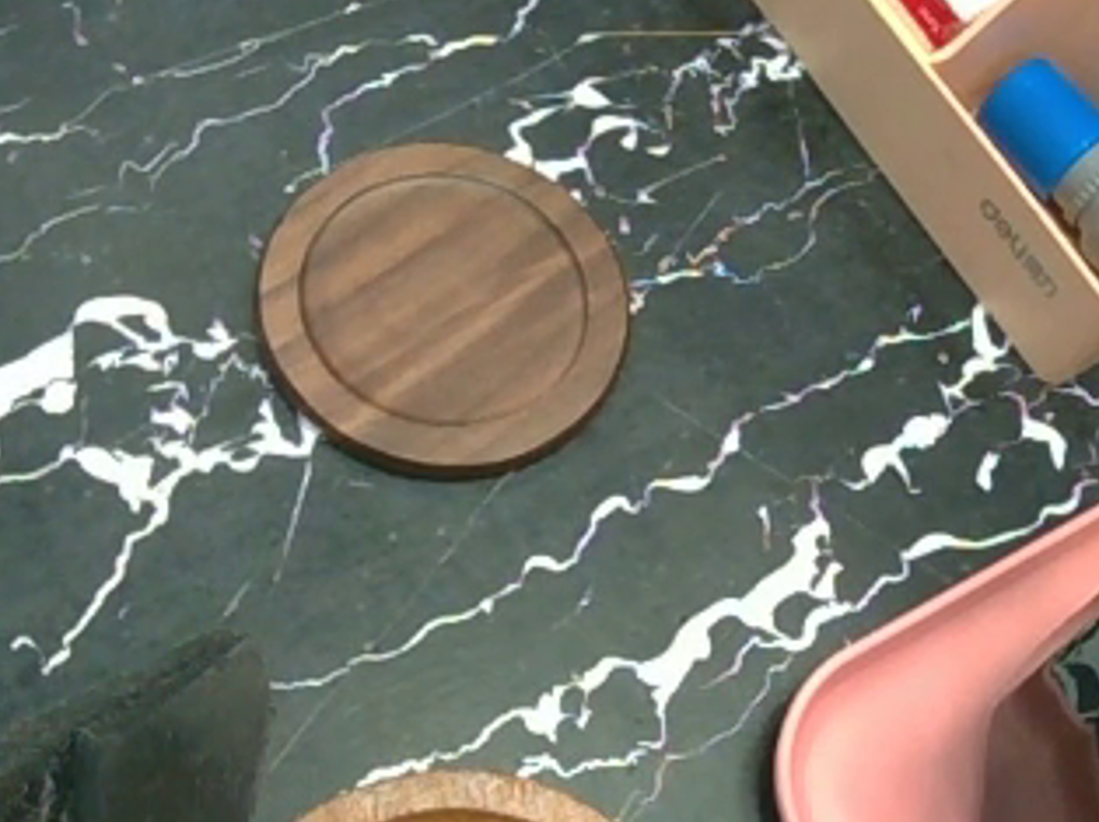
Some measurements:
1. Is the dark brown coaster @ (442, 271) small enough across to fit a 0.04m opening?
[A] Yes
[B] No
[B] No
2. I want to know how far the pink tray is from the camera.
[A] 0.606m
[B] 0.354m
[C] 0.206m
[B] 0.354m
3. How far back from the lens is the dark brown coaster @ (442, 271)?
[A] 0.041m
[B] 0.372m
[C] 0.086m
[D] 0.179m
[B] 0.372m
